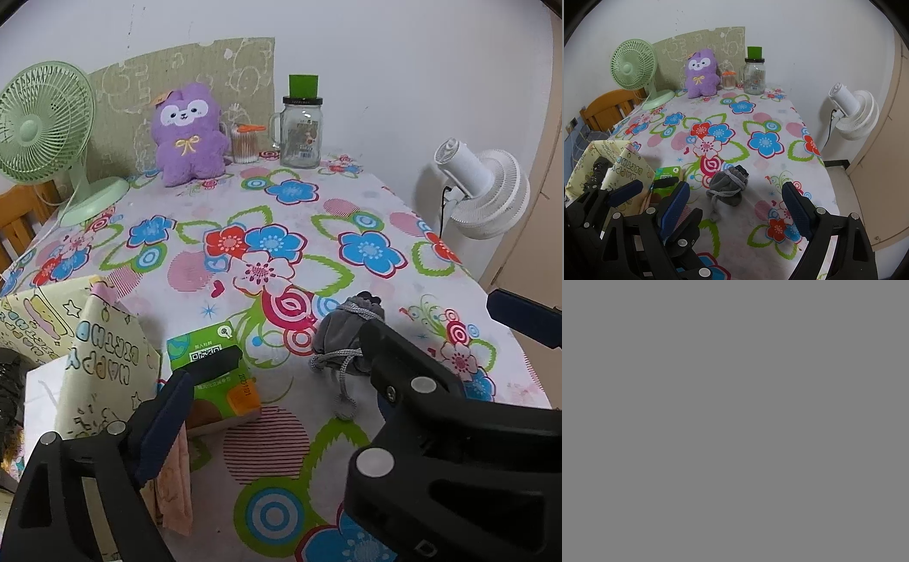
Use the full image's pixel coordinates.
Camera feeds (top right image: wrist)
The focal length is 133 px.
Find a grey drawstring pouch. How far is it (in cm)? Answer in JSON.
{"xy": [727, 184], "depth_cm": 18.7}
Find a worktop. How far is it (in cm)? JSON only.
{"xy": [758, 120], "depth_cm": 34.8}
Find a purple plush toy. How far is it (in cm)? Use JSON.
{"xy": [702, 75], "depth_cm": 43.4}
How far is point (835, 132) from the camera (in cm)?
75.2
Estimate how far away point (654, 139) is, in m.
0.31
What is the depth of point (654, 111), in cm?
44.3
